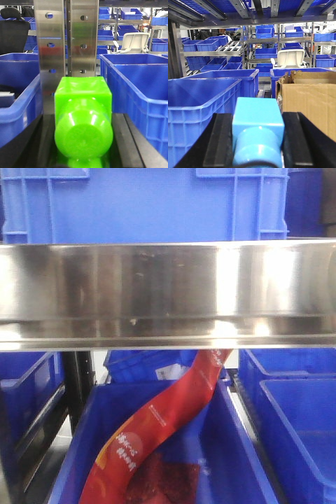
Operator: What's the 3D distance the light-blue block @ (256,130) to the cardboard box @ (326,105)? Use a full sentence.
Robot: As the crow flies, the light-blue block @ (256,130) to the cardboard box @ (326,105) is 0.364 m.
Operator: Now determine: the light-blue block @ (256,130) or the cardboard box @ (326,105), which is farther from the camera? Use a full sentence.
Robot: When the light-blue block @ (256,130) and the cardboard box @ (326,105) are compared by camera distance, the farther is the cardboard box.
Operator: Which of the two, pixel (169,88) or pixel (331,112), is further from the camera? Use a full sentence.
Robot: Comparing pixel (331,112) and pixel (169,88), the more distant object is pixel (169,88).
Operator: Is pixel (228,144) nearer the camera than pixel (316,18) is? Write 1 for yes and 0 for no.
Robot: 1
Operator: Along the optical axis, what's the offset from pixel (238,94) to pixel (195,21)? Use a full sentence.
Robot: The camera's distance to pixel (195,21) is greater than its distance to pixel (238,94) by 0.403 m.
Operator: How far does pixel (207,104) lie from the point of view of this shot? Use a full sentence.
Robot: The distance between the lens and pixel (207,104) is 0.358 m.
Operator: I'd like to know the distance between pixel (195,21) and pixel (316,18). Use a full sentence.
Robot: Pixel (316,18) lies at a distance from pixel (195,21) of about 0.746 m.
